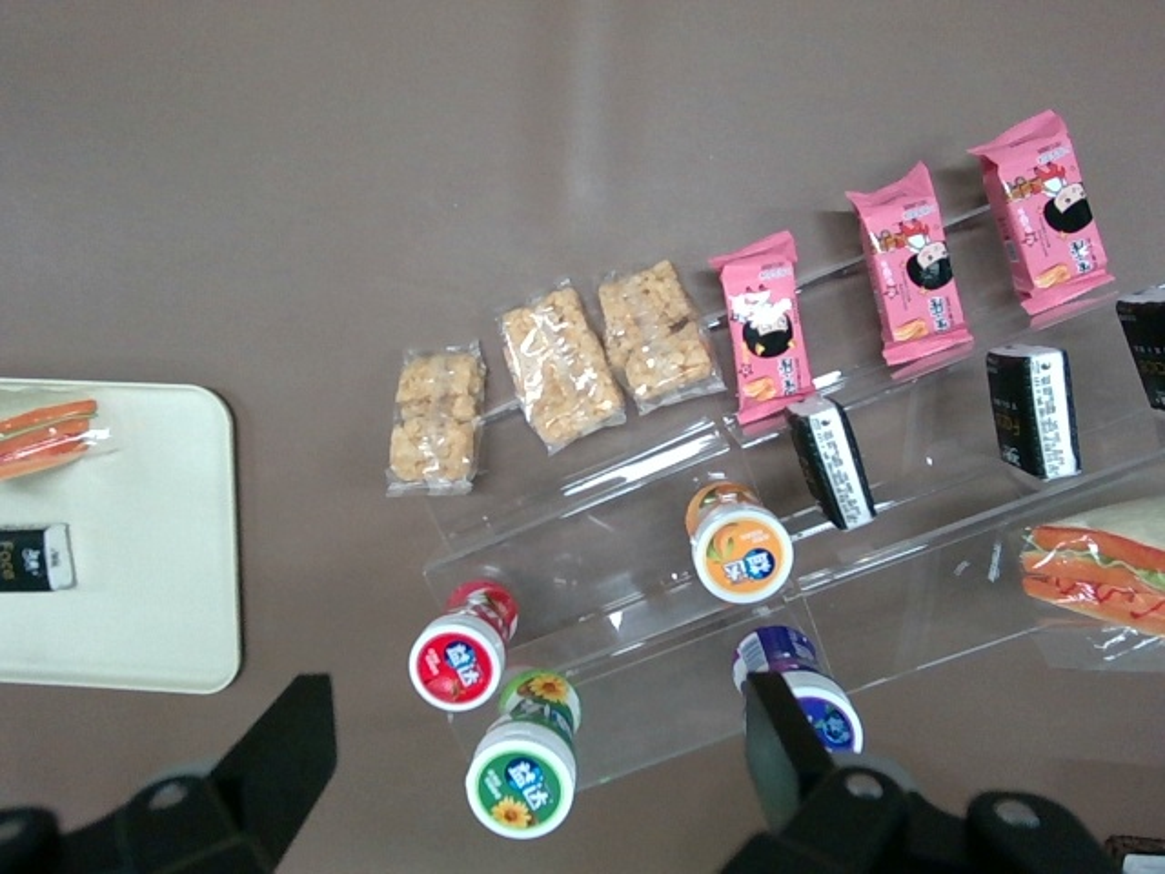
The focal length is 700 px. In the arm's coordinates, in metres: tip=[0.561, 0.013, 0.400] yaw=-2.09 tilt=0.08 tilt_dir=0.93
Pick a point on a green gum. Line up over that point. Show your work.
Green gum: pixel (523, 774)
Spot straight below the gripper: (622, 443)
Offset right in the image ≈ -0.043 m
Offset up in the image ≈ -0.137 m
Image right, in the arm's axes = (cos(yaw), sin(yaw)) = (cos(-2.09), sin(-2.09)) = (-0.496, -0.868)
Image up, in the arm's axes = (-sin(yaw), cos(yaw)) = (0.868, -0.496)
Move = offset right × image right + offset up × image up = -0.043 × (-0.496, -0.868) + (-0.137) × (0.868, -0.496) = (-0.098, 0.105) m
Goal = tip + move = (0.561, 0.013) + (-0.098, 0.105) = (0.463, 0.118) m
Distance to move = √((-0.098)² + 0.105²) = 0.144 m
Lined up to begin with (within 0.02 m)? 0.144 ≥ 0.02, so no
